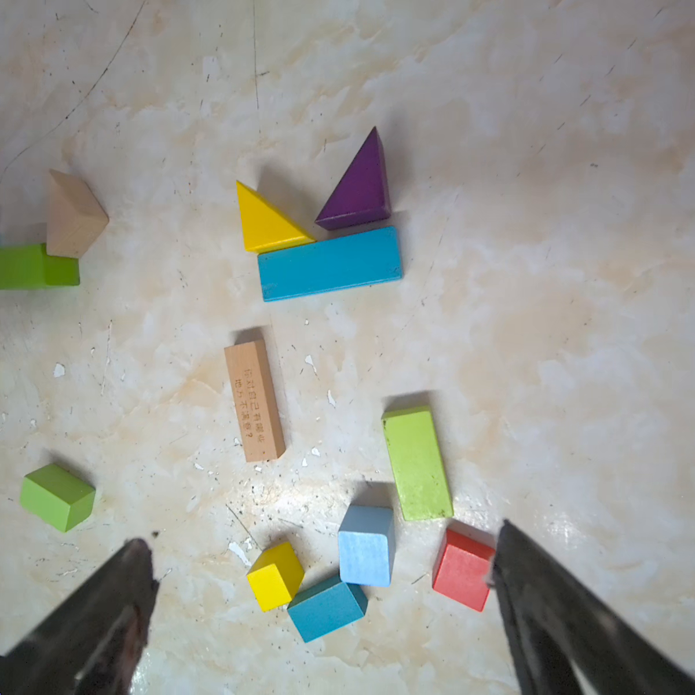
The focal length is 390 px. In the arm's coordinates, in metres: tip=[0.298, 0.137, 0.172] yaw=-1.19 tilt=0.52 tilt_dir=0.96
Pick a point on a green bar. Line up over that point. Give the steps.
Green bar: pixel (409, 425)
Where the gripper would land: (401, 419)
Offset right in the picture ≈ 0.004 m
Offset up in the picture ≈ -0.003 m
Picture right, in the arm's axes = (cos(yaw), sin(yaw)) = (cos(-1.19), sin(-1.19)) = (0.372, -0.928)
Picture up, in the arm's axes = (-sin(yaw), cos(yaw)) = (0.928, 0.372)
Move = offset right × picture right + offset up × picture up = 0.004 × (0.372, -0.928) + (-0.003) × (0.928, 0.372) = (-0.001, -0.005) m
Target = tip + move = (0.298, 0.137) + (-0.001, -0.005) = (0.297, 0.132) m
Distance to move = √((-0.001)² + (-0.005)²) = 0.005 m
Lined up before the move (within 0.02 m)? 0.005 < 0.02, so yes
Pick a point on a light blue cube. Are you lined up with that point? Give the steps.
Light blue cube: pixel (366, 531)
Where the gripper would land: (401, 419)
Offset right in the picture ≈ -0.018 m
Offset up in the picture ≈ -0.062 m
Picture right, in the arm's axes = (cos(yaw), sin(yaw)) = (cos(-1.19), sin(-1.19)) = (0.372, -0.928)
Picture up, in the arm's axes = (-sin(yaw), cos(yaw)) = (0.928, 0.372)
Move = offset right × picture right + offset up × picture up = -0.018 × (0.372, -0.928) + (-0.062) × (0.928, 0.372) = (-0.064, -0.006) m
Target = tip + move = (0.298, 0.137) + (-0.064, -0.006) = (0.234, 0.131) m
Distance to move = √((-0.064)² + (-0.006)²) = 0.064 m
Lined up (within 0.02 m)? 0.064 ≥ 0.02, so no
